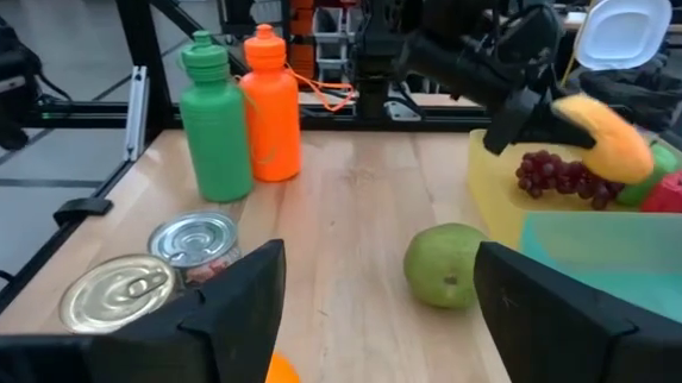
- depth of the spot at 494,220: 0.425 meters.
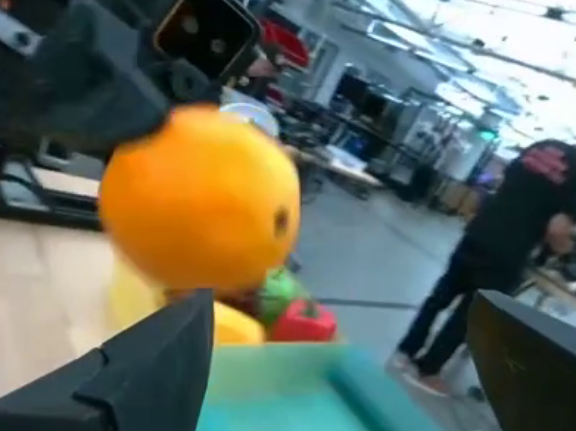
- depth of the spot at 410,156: 5.437 meters.
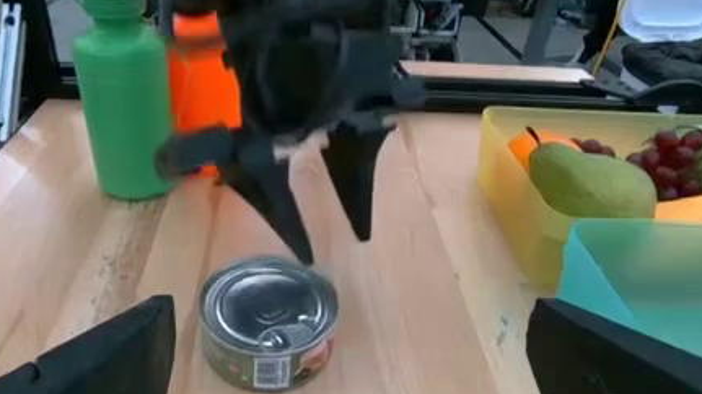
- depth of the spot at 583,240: 0.368 meters.
